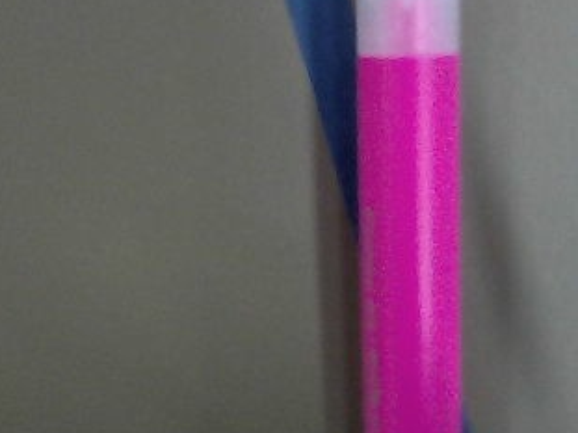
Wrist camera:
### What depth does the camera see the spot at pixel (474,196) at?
14.1 cm, roughly.

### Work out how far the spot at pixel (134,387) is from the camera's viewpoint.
Depth: 14.9 cm.

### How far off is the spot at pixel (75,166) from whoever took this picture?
Its depth is about 14.2 cm.

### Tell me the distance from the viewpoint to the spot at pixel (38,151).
Approximately 14.1 cm.

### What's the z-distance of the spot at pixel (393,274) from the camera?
Around 13.1 cm.

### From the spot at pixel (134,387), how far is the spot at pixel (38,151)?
Approximately 4.3 cm.

